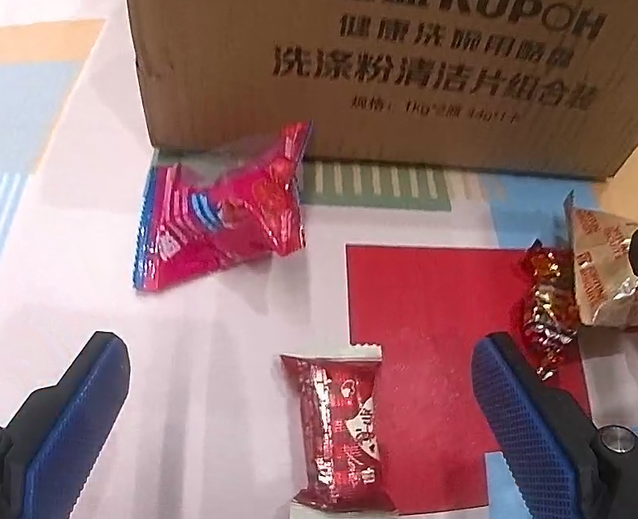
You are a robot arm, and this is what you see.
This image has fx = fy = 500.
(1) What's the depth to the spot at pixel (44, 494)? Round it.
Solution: roughly 7 centimeters
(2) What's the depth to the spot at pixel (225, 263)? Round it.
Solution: roughly 18 centimeters
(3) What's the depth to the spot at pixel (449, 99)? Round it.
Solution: roughly 18 centimeters
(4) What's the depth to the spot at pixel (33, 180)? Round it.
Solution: roughly 20 centimeters
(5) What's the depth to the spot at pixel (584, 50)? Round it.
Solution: roughly 16 centimeters
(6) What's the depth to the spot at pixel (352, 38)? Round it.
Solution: roughly 16 centimeters
